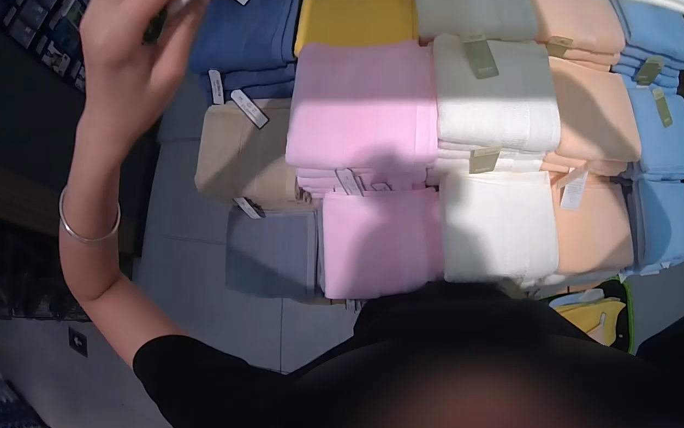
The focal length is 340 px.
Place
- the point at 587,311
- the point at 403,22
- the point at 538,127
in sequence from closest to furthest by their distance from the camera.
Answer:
the point at 538,127
the point at 403,22
the point at 587,311

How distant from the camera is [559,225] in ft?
1.573

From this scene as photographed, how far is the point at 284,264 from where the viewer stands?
2.196 ft

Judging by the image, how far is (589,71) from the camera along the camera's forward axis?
42.5cm

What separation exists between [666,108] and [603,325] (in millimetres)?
821

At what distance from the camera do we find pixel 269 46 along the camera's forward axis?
18.57 inches

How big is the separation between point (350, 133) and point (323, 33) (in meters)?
0.187

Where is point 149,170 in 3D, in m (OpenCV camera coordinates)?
(-1.221, -0.234, 1.856)

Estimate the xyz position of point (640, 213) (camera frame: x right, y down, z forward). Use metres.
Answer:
(0.550, 0.019, 0.440)

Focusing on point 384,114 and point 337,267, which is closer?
point 384,114

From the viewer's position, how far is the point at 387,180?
0.499 m

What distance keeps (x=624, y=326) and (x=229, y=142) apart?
54.59 inches

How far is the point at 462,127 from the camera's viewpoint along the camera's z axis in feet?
1.302

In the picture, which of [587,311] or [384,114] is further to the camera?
[587,311]

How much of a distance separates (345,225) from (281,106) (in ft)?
0.750

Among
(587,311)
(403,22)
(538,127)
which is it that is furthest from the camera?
(587,311)

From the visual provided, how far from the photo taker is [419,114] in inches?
16.22

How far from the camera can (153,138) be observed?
1.864m

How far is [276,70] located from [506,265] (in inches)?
18.77

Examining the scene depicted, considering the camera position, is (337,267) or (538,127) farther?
(337,267)

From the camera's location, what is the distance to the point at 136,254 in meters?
1.740

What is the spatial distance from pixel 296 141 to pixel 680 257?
2.488ft

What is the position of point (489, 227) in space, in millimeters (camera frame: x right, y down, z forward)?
(216, 23, 463)
